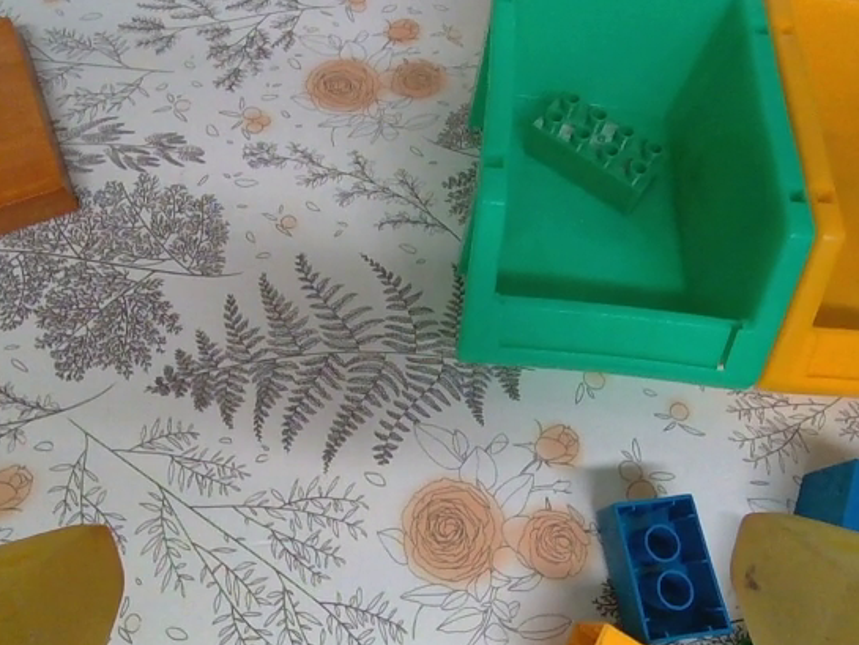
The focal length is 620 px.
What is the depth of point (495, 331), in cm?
23.6
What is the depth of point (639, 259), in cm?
29.8
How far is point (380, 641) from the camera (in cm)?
22.4
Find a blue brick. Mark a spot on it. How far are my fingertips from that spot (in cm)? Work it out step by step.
Where the fingertips would meet: at (425, 550), depth ≈ 9.4 cm
Blue brick: at (662, 573), depth ≈ 22.0 cm
Ahead = object depth − fingertip depth = 22.0 − 9.4 = 12.6 cm
Right of the fingertips ≈ 8.8 cm
Down from the fingertips ≈ 5.5 cm
Distance = √(ahead² + right² + down²) = √(12.6² + 8.8² + 5.5²) = 16.3 cm
